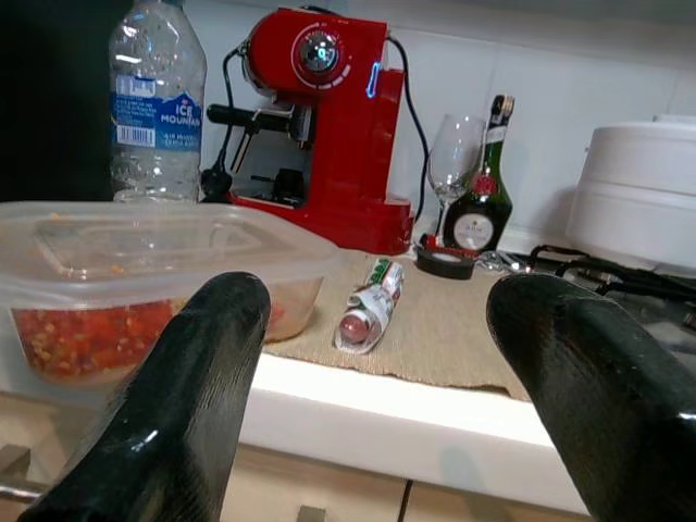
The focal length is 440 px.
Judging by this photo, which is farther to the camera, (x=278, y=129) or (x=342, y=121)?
(x=278, y=129)

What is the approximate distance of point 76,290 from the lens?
17.4cm

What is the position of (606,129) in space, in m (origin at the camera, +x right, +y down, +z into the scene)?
(0.336, -0.161, 0.562)

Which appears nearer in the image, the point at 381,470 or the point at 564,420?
the point at 564,420

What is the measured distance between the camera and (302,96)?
56.2 cm

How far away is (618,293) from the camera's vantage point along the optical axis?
0.46m

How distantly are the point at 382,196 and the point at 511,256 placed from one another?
0.23 meters

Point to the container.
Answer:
[143, 272]

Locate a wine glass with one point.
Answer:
(455, 162)

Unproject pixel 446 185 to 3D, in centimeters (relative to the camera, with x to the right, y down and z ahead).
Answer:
(14.7, -10.2, 64.0)

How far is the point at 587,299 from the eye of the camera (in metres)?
0.07

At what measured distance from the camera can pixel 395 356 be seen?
0.28 meters

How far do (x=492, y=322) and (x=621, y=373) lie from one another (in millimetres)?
42

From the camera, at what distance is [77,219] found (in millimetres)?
275

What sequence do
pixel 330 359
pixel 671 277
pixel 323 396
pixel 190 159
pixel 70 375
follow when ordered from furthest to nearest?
1. pixel 671 277
2. pixel 190 159
3. pixel 330 359
4. pixel 323 396
5. pixel 70 375

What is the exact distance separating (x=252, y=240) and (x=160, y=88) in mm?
125

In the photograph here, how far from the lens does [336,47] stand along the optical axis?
20.73 inches

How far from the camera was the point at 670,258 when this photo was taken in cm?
51.4
